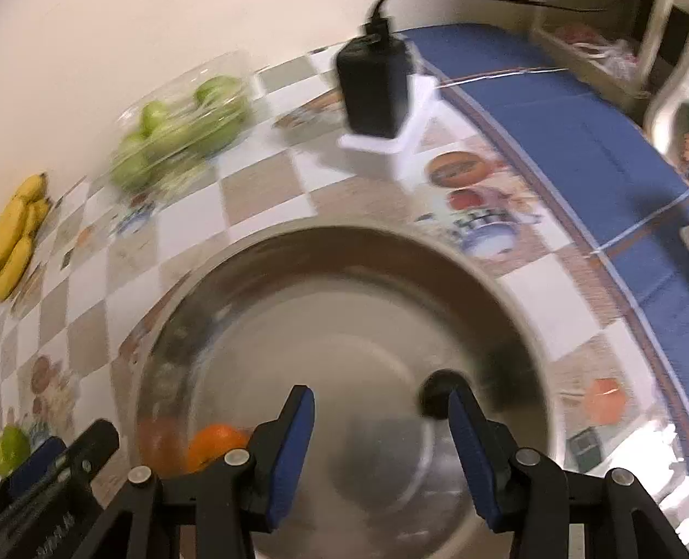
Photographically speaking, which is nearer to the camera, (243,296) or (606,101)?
(243,296)

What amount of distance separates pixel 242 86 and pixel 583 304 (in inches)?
12.35

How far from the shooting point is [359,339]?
0.191 meters

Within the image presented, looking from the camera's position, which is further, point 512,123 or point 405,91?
point 512,123

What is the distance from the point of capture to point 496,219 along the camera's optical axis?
0.695 ft

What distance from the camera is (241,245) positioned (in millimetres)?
196

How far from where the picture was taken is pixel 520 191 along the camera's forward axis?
219 millimetres

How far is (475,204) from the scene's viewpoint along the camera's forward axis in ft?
0.721

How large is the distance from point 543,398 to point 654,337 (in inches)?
4.65

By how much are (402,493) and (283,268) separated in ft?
0.482

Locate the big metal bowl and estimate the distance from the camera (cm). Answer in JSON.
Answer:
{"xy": [249, 283], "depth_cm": 20.4}

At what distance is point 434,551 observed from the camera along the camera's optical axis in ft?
0.420

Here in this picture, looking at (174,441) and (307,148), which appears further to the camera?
(307,148)

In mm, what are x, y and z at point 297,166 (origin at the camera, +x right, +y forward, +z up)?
(-40, 267, 94)

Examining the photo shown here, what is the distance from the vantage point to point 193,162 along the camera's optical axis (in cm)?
30.0

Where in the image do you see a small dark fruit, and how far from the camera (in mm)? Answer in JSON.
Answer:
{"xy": [435, 400], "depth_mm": 150}

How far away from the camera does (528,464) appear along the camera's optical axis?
6.3 cm

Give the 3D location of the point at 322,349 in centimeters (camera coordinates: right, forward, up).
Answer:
(-1.3, 19.2, -4.1)

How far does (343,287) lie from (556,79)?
36.1 centimetres
